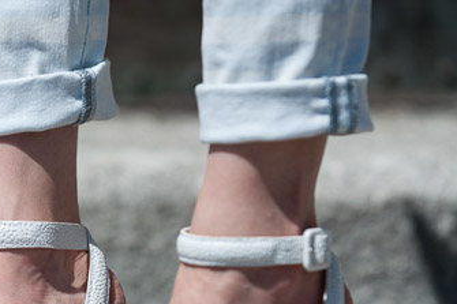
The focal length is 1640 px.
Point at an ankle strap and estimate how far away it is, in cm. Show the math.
Position in the image: (257, 250)
Opposite edges: (176, 248), (330, 251)
Size in the image = sqrt((330 - 176)**2 + (251 - 248)**2) = 154 px
True size ~ 9.2 cm
Distance = focal length * true size / size in the image = 1640 * 9.2 / 154 = 98.0 cm
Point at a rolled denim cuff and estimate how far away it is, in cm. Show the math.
Position in the image: (283, 109)
Opposite edges: (198, 113), (366, 104)
Size in the image = sqrt((366 - 198)**2 + (113 - 104)**2) = 168 px
True size ~ 9.8 cm
Distance = focal length * true size / size in the image = 1640 * 9.8 / 168 = 95.7 cm
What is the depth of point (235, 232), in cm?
97.3
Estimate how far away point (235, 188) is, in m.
0.974
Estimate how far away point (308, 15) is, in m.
0.949
